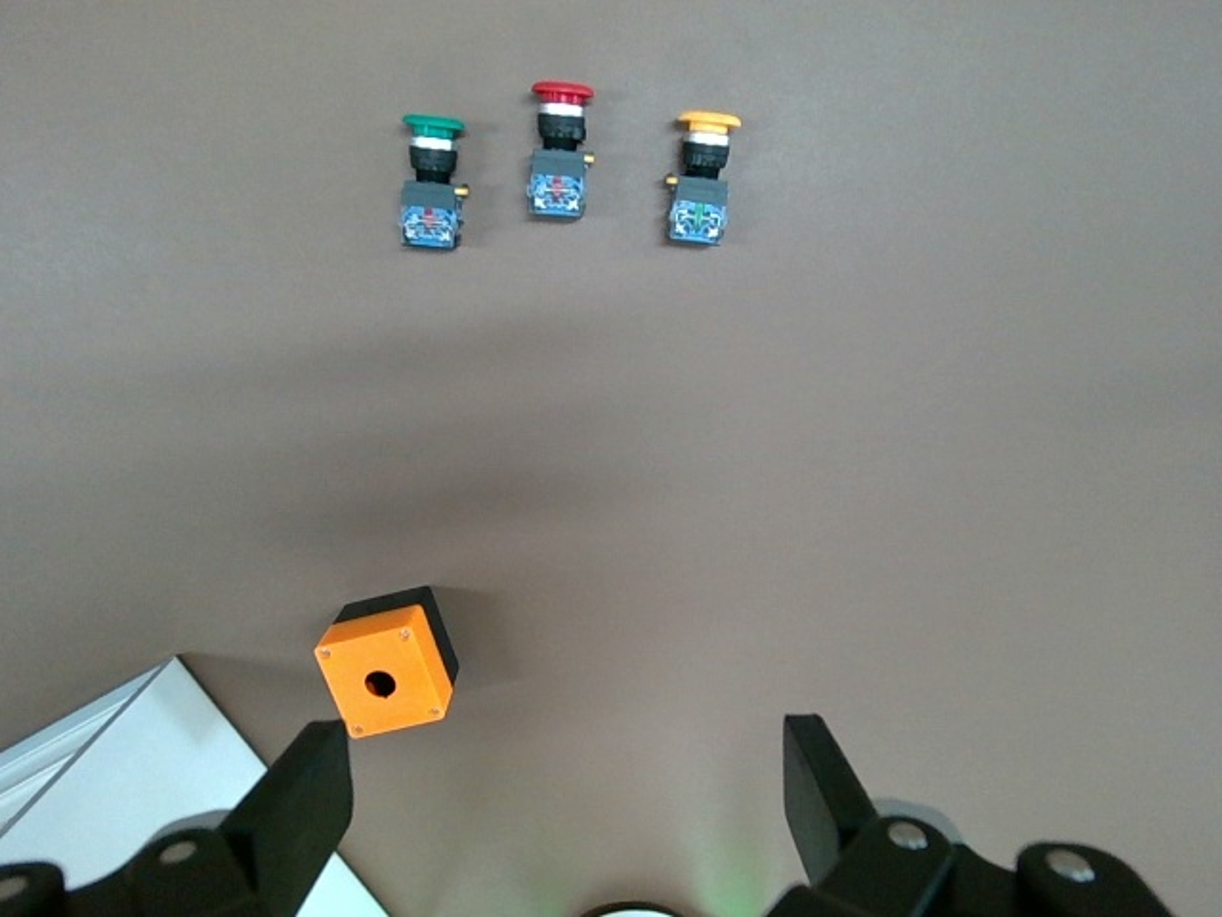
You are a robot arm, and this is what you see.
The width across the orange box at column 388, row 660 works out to 9 centimeters.
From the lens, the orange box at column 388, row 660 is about 51 centimeters away.
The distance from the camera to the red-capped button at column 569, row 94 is 44 centimeters.
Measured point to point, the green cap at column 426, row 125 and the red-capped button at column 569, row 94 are 9 centimeters apart.
